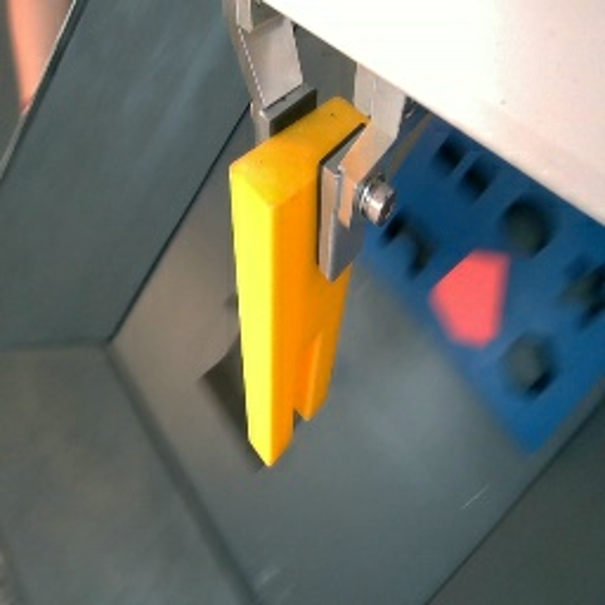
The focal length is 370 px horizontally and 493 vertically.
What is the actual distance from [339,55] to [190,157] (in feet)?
0.751

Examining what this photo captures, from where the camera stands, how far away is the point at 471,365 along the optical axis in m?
0.352

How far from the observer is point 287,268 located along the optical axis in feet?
0.447

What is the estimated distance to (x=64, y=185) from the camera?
506mm

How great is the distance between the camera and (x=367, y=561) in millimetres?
428

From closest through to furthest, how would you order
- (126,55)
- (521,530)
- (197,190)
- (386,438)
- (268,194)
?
(268,194) < (521,530) < (386,438) < (126,55) < (197,190)

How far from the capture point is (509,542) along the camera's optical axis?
35.7 cm

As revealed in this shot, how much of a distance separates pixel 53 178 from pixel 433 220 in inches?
19.42

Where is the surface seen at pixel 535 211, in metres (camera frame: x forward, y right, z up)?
(0.366, 0.240, 0.068)

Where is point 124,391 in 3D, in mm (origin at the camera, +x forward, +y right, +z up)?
(570, -267, -103)

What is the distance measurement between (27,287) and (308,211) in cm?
57.9

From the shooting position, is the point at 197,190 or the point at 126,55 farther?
the point at 197,190

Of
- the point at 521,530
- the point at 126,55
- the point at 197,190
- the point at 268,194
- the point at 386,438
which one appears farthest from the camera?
the point at 197,190

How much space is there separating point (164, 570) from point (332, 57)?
0.545 meters

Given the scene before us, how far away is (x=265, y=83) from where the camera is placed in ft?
0.398

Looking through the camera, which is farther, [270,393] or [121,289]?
[121,289]

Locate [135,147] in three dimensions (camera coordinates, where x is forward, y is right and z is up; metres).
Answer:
(0.507, -0.221, 0.161)

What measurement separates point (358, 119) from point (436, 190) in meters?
0.275

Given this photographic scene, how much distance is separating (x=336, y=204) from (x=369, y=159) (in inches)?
0.61

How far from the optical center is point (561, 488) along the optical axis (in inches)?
13.53

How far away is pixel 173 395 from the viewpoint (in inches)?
21.51

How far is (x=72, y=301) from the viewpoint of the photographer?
0.563 m

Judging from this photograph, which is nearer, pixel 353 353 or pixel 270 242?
pixel 270 242
